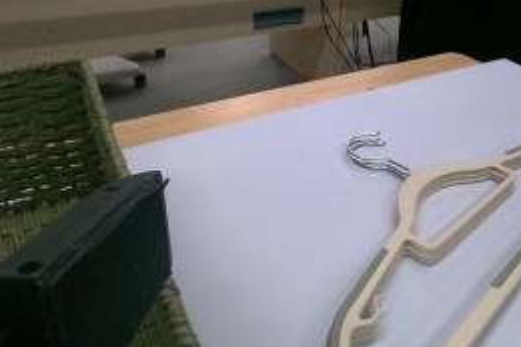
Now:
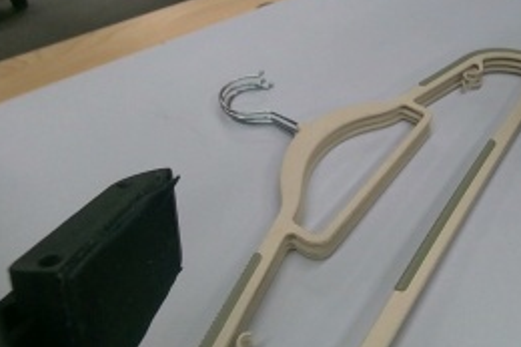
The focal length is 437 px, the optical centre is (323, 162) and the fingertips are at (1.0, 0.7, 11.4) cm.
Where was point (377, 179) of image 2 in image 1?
[474, 213]
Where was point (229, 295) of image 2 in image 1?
[365, 271]
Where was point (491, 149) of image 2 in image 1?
out of view
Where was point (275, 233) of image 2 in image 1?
[396, 238]
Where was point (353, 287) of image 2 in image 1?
[457, 284]
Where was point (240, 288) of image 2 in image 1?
[373, 268]
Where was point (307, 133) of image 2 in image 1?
[417, 176]
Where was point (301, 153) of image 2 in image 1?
[414, 188]
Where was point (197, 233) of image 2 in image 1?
[334, 234]
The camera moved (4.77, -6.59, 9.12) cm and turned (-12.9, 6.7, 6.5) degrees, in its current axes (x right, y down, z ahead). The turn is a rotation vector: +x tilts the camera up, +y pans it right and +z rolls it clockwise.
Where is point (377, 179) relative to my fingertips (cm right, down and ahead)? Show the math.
Match in image 1: (474, 213)
Lens distortion: small
With the camera's turn undone = (474, 213) rotated by (12.9, -6.7, -6.5) degrees = (418, 100)
Shift in y = 100 - 179 = -79 px
Pixels from centre = 100 - 162 = -62 px
Depth = (focal length · move down - pixels from centre · move ahead) / shift = (437 · (-6.59) - (-62) · 9.12) / (-79) = (-2879.83 - (-565.44)) / (-79) = -2314.39 / (-79) = 29.3 cm
Right of the camera = (x - centre x) · depth / focal length = (377 - 323) · 29.3 / 437 = 3.6 cm
Down from the camera = (y - centre y) · depth / focal length = (179 - 162) · 29.3 / 437 = 1.1 cm
Offset = (right, down, depth) - fingertips = (3.6, 1.1, 29.3) - (1.0, 0.7, 11.4) = (2.6, 0.4, 17.9) cm
Between the fingers? no
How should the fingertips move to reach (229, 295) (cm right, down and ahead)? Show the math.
Match in image 1: (365, 271)
Lens distortion: small
With the camera's turn undone = (365, 271) rotated by (12.9, -6.7, -6.5) degrees = (319, 168)
Shift in y = 168 - 295 = -127 px
Pixels from centre = 168 - 162 = 6 px
Depth = (focal length · move down - pixels from centre · move ahead) / shift = (437 · (-6.59) - 6 · 9.12) / (-127) = (-2879.83 - 54.72) / (-127) = -2934.55 / (-127) = 23.1 cm
Right of the camera = (x - centre x) · depth / focal length = (229 - 323) · 23.1 / 437 = -5.0 cm
Down from the camera = (y - centre y) · depth / focal length = (295 - 162) · 23.1 / 437 = 7.0 cm
Offset = (right, down, depth) - fingertips = (-5.0, 7.0, 23.1) - (1.0, 0.7, 11.4) = (-6.0, 6.3, 11.7) cm
Between the fingers? no
